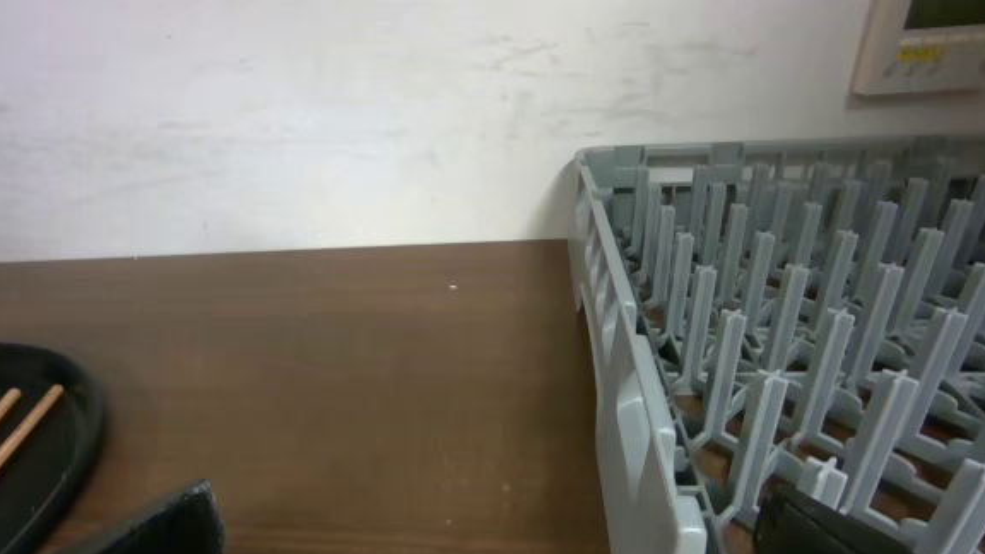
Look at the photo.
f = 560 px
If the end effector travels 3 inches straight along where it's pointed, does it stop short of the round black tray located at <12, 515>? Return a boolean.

True

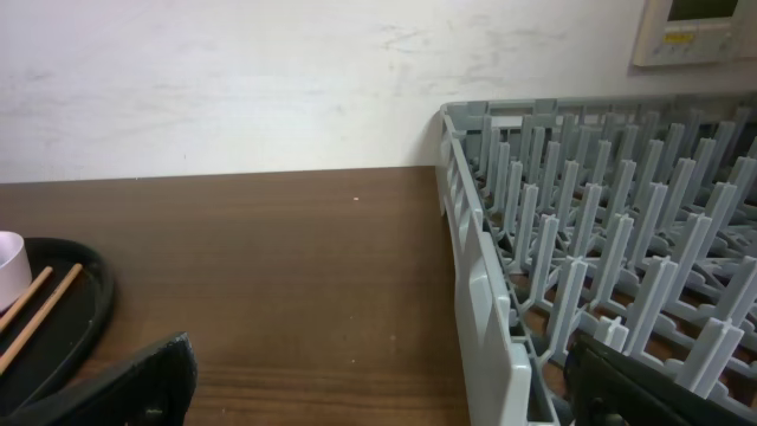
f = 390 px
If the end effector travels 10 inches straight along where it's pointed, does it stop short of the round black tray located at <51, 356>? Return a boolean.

False

